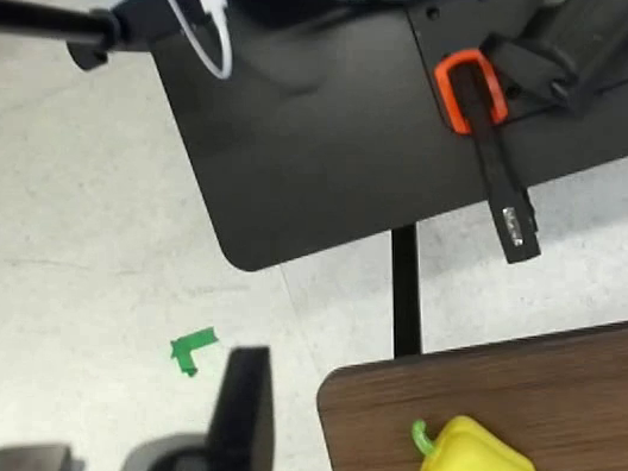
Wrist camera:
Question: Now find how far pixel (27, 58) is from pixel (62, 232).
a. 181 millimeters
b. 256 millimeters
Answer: b. 256 millimeters

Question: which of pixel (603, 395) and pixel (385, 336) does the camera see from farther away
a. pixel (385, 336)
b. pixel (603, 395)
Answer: a. pixel (385, 336)

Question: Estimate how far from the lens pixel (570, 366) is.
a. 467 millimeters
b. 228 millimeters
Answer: a. 467 millimeters

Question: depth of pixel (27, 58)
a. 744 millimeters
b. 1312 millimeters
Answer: b. 1312 millimeters

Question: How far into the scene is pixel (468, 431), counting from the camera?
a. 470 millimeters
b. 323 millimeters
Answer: a. 470 millimeters

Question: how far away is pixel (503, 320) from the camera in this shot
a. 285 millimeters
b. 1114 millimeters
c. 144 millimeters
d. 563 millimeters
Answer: b. 1114 millimeters

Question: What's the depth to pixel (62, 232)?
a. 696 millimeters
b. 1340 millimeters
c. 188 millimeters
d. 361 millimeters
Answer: b. 1340 millimeters

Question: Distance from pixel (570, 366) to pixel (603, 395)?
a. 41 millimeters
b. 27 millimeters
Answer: b. 27 millimeters

